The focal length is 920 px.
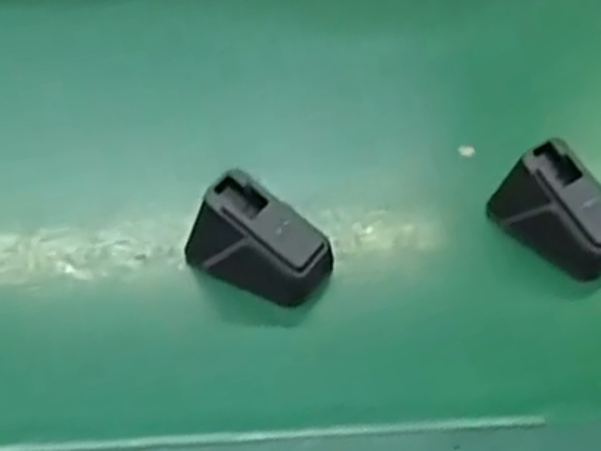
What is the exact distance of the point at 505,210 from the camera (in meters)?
0.479

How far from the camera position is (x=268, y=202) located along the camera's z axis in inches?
17.73

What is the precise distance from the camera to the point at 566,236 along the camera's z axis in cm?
46.0

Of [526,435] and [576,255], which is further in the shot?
[576,255]

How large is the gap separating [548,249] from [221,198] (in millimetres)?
168

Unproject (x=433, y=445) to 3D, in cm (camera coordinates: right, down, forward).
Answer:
(5.5, 9.2, 38.4)

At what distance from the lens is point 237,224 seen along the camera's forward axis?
0.439 m

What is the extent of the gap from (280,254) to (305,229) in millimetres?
22

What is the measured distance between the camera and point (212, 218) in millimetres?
445

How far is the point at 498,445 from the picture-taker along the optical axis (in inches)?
14.90

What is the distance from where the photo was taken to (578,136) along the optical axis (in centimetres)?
137.2

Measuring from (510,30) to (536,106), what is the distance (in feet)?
0.415

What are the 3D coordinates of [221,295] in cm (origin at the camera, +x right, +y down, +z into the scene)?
(-4.0, 3.5, 46.1)

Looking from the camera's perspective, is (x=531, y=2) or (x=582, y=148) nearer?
(x=531, y=2)

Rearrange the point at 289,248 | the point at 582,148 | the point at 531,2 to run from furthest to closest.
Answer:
the point at 582,148, the point at 531,2, the point at 289,248

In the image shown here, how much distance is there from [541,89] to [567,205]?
934mm

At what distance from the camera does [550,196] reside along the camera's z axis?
1.513 feet

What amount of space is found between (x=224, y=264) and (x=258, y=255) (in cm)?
2.4

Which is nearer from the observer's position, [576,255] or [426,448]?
[426,448]

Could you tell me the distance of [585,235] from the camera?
17.92 inches

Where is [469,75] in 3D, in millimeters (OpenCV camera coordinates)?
(247, -219, 1366)

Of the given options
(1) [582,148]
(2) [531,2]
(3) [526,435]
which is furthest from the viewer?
(1) [582,148]

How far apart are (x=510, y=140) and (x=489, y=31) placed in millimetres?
176
